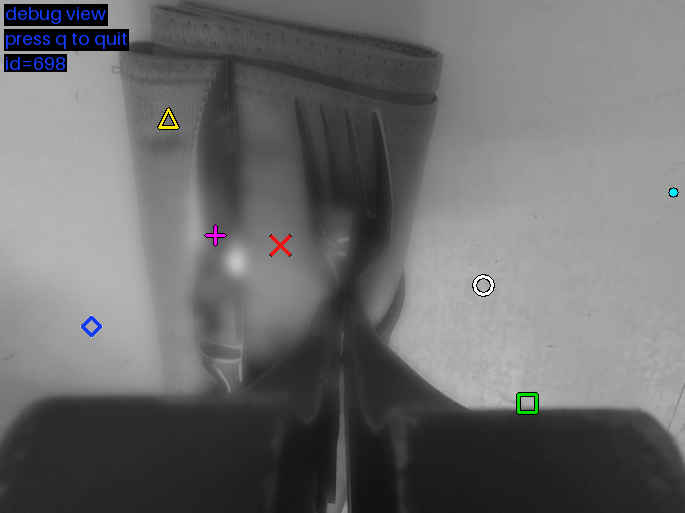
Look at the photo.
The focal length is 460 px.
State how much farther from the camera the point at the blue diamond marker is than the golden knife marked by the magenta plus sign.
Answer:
around 47 millimetres
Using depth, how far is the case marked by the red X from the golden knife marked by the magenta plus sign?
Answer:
around 21 millimetres
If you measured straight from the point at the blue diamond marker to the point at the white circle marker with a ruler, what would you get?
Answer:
around 163 millimetres
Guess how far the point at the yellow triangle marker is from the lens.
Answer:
around 128 millimetres
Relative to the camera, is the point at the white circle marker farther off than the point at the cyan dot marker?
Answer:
yep
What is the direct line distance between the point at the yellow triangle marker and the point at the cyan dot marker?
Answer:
around 150 millimetres
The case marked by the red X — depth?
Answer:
around 152 millimetres
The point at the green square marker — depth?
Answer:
around 193 millimetres
